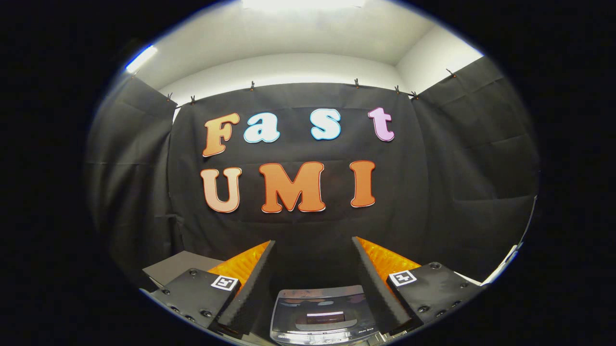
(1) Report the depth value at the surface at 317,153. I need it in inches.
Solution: Somewhere near 36.5 in.
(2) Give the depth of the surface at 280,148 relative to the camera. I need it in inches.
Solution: Approximately 36.0 in.
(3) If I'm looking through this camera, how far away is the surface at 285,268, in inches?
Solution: Roughly 33.4 in from the viewpoint.
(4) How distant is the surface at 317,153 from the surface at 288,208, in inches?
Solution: That's roughly 16.4 in.
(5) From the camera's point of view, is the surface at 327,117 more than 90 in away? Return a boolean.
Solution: False
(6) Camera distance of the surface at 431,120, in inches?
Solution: About 36.9 in.
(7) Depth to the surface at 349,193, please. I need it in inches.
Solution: 36.5 in.
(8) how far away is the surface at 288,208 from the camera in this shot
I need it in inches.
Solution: Around 35.0 in.
